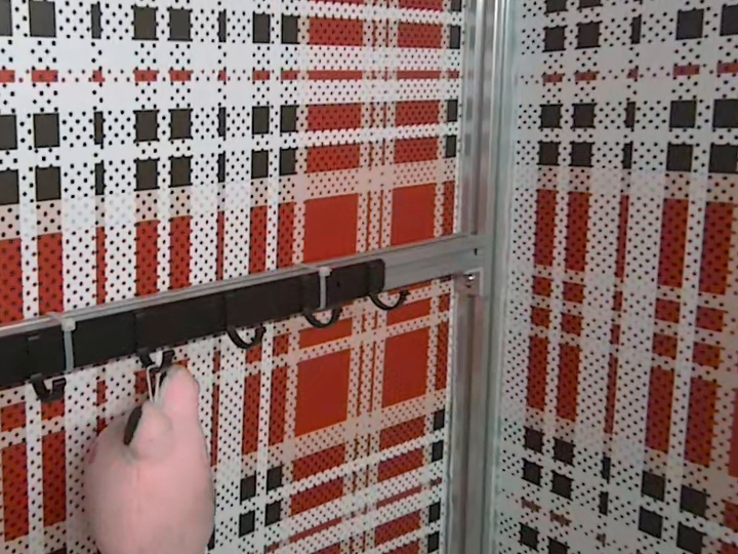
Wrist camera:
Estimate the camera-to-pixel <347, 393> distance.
Looking through the camera, pixel <347, 393> is about 71.4 centimeters away.
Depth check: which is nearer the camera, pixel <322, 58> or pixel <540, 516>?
Between pixel <322, 58> and pixel <540, 516>, the lens is nearest to pixel <322, 58>.
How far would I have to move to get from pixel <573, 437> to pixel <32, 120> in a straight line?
The segment joining pixel <573, 437> and pixel <32, 120> has a length of 60.4 centimeters.
